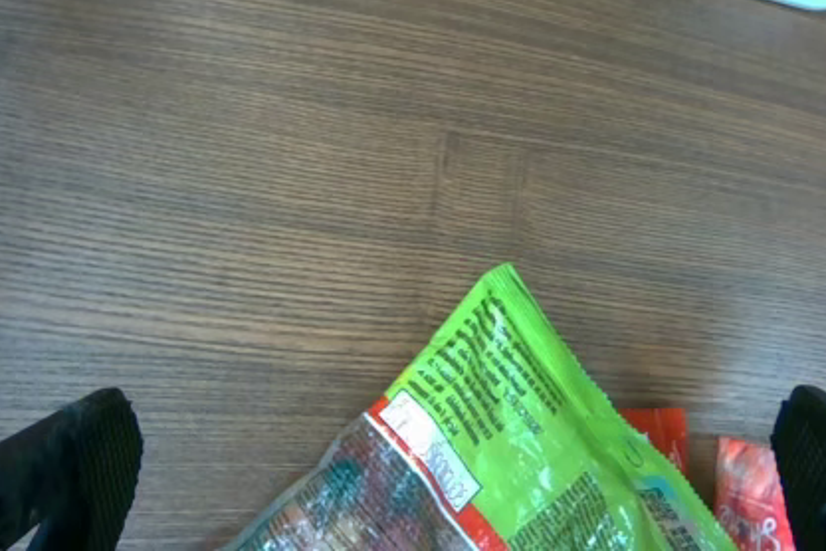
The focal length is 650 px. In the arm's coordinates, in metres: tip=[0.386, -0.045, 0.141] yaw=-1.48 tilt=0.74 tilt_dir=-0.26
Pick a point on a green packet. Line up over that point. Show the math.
Green packet: at (492, 460)
Spot straight below the gripper: (334, 378)
Offset right in the picture ≈ 0.054 m
Offset up in the picture ≈ -0.028 m
Picture right, in the arm's axes = (cos(yaw), sin(yaw)) = (cos(-1.48), sin(-1.48)) = (0.091, -0.996)
Picture up, in the arm's axes = (-sin(yaw), cos(yaw)) = (0.996, 0.091)
Move = offset right × picture right + offset up × picture up = 0.054 × (0.091, -0.996) + (-0.028) × (0.996, 0.091) = (-0.023, -0.056) m
Goal = tip + move = (0.386, -0.045) + (-0.023, -0.056) = (0.363, -0.101) m
Distance to move = √((-0.023)² + (-0.056)²) = 0.061 m
Already lined up (within 0.02 m)? 0.061 ≥ 0.02, so no
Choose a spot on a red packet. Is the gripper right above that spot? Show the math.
Red packet: at (672, 425)
Spot straight below the gripper: (334, 378)
Offset right in the picture ≈ 0.143 m
Offset up in the picture ≈ -0.020 m
Picture right, in the arm's axes = (cos(yaw), sin(yaw)) = (cos(-1.48), sin(-1.48)) = (0.091, -0.996)
Picture up, in the arm's axes = (-sin(yaw), cos(yaw)) = (0.996, 0.091)
Move = offset right × picture right + offset up × picture up = 0.143 × (0.091, -0.996) + (-0.020) × (0.996, 0.091) = (-0.007, -0.144) m
Goal = tip + move = (0.386, -0.045) + (-0.007, -0.144) = (0.379, -0.189) m
Distance to move = √((-0.007)² + (-0.144)²) = 0.144 m
Lined up (within 0.02 m)? 0.144 ≥ 0.02, so no
